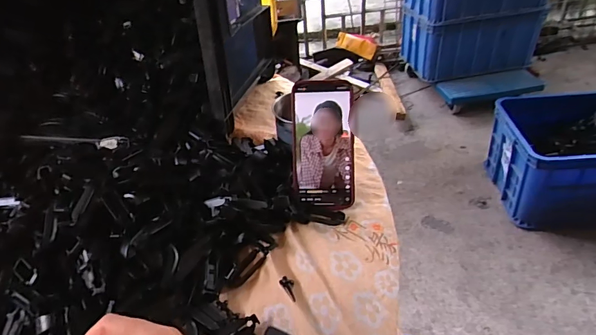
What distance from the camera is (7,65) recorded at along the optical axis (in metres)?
0.692

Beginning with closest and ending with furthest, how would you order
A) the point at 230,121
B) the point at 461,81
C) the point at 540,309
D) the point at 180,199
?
the point at 180,199, the point at 230,121, the point at 540,309, the point at 461,81

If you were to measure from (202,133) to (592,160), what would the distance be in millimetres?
1616

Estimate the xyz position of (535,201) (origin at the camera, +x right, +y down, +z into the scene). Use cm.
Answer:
(89.6, 12.9, 156.9)

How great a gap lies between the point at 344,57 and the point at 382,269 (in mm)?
2472

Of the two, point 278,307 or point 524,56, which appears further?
point 524,56

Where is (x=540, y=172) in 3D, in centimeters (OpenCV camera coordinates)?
(86.0, 1.5, 146.8)

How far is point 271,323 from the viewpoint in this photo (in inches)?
15.43

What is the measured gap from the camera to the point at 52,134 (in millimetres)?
642

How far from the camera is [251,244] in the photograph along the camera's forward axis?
473 mm

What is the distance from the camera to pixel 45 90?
26.74 inches

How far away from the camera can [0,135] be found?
616 mm

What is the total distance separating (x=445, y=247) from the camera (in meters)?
1.546

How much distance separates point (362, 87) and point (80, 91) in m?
2.000

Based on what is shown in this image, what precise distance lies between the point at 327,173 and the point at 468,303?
1069 mm

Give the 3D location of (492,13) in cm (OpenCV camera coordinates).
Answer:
(93.6, -74.5, 197.3)

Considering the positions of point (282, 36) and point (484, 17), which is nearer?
point (484, 17)

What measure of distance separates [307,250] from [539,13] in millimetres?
2153

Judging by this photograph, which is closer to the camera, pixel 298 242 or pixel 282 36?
pixel 298 242

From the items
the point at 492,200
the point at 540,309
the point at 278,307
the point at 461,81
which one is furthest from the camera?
the point at 461,81

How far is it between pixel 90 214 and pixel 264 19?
47.2 cm

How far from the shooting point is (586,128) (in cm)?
173.0

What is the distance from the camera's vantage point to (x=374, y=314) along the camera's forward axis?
0.404m
